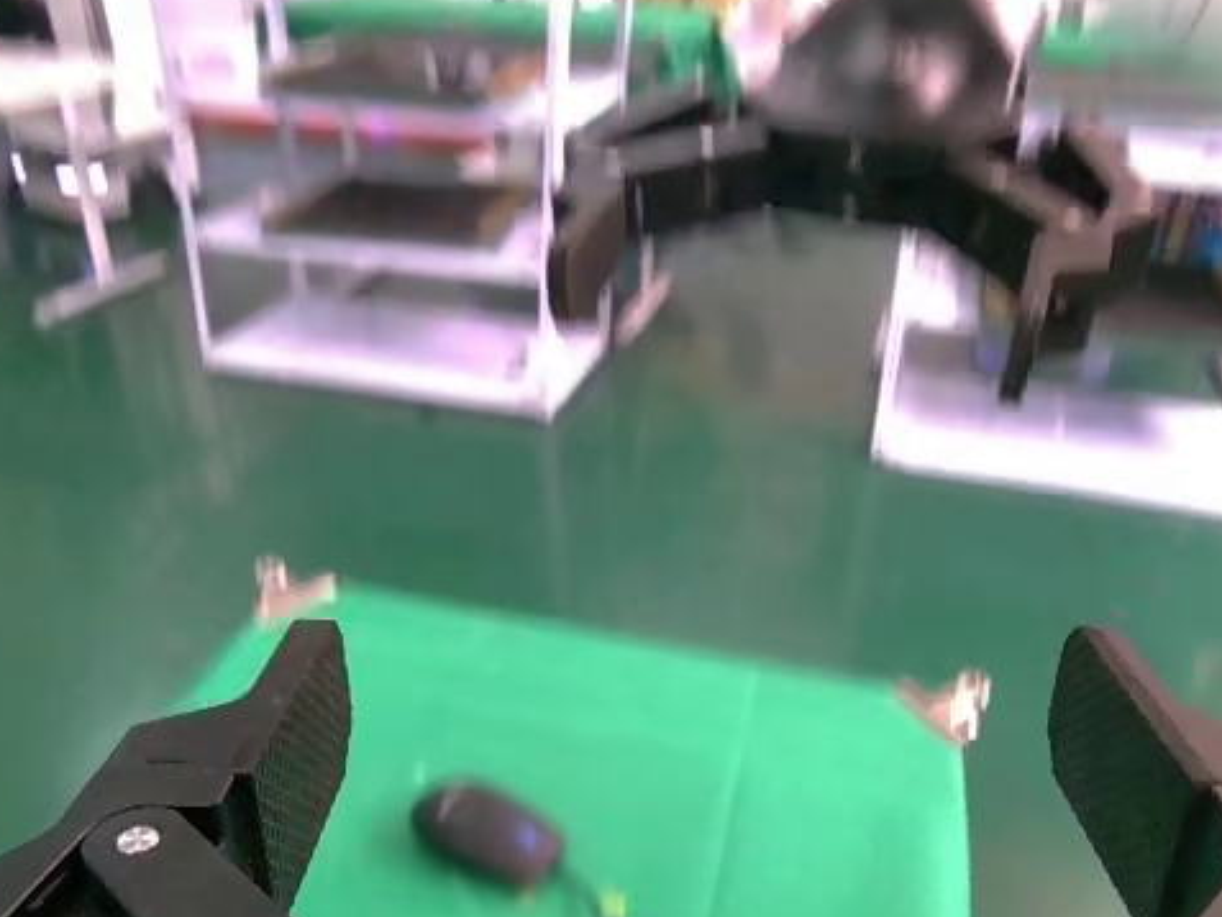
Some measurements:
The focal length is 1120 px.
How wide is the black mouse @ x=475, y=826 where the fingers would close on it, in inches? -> about 1.9 in
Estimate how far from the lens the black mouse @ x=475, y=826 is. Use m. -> about 0.668 m
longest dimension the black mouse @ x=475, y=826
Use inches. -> about 3.6 in
